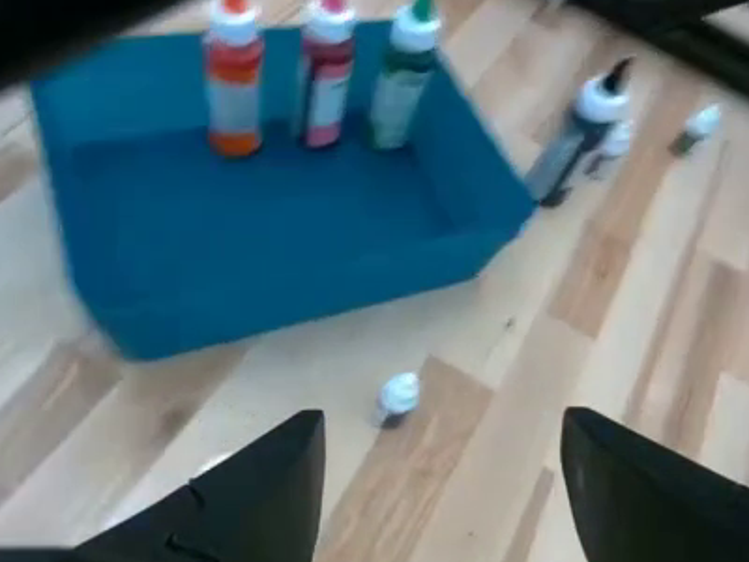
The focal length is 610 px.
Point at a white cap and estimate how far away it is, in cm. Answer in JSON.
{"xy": [399, 392], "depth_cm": 31.1}
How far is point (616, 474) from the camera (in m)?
0.083
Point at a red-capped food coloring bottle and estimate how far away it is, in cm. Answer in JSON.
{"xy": [324, 66], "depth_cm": 37.4}
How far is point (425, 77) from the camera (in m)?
0.399
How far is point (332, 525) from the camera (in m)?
0.310
